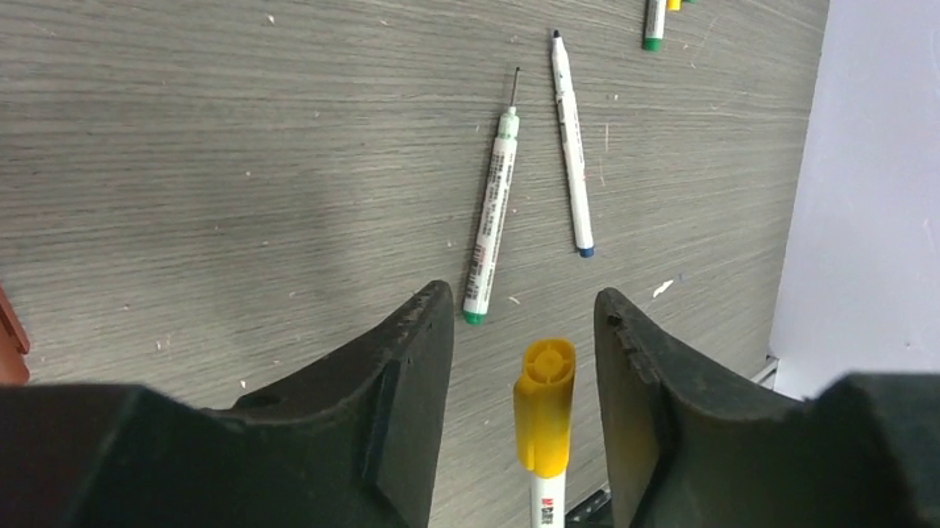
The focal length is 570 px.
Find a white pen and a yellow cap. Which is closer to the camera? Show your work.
White pen: pixel (564, 80), depth ≈ 29.5 cm
Yellow cap: pixel (544, 385), depth ≈ 12.9 cm
Comparison: 12.9 < 29.5
Answer: yellow cap
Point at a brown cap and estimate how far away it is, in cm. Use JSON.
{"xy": [1, 344], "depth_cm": 14.9}
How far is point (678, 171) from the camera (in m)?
0.42
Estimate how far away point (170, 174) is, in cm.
17.8
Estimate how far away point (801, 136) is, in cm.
60.6
